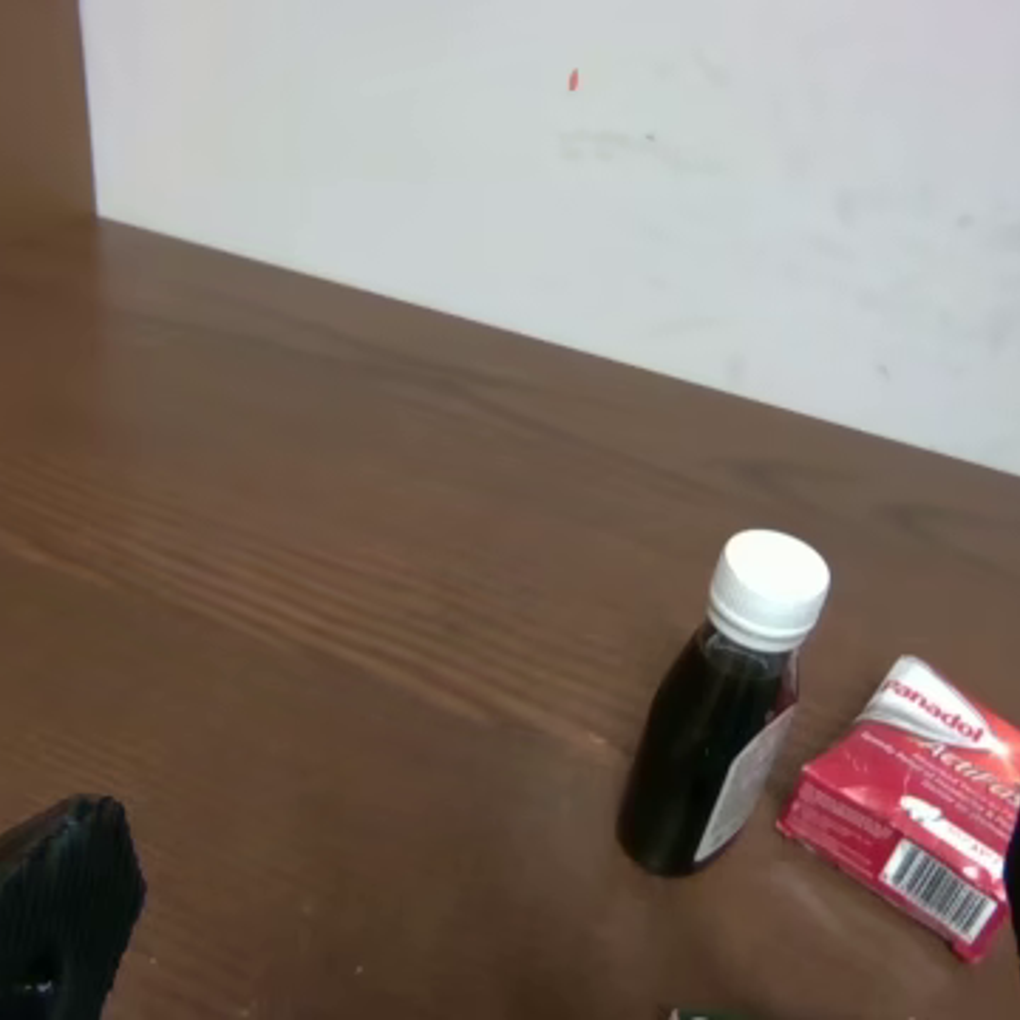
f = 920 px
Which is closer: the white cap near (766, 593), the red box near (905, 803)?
The white cap.

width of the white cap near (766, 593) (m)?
Maybe 0.029 m.

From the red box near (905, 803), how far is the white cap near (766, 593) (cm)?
Best guess: 10.0 cm.

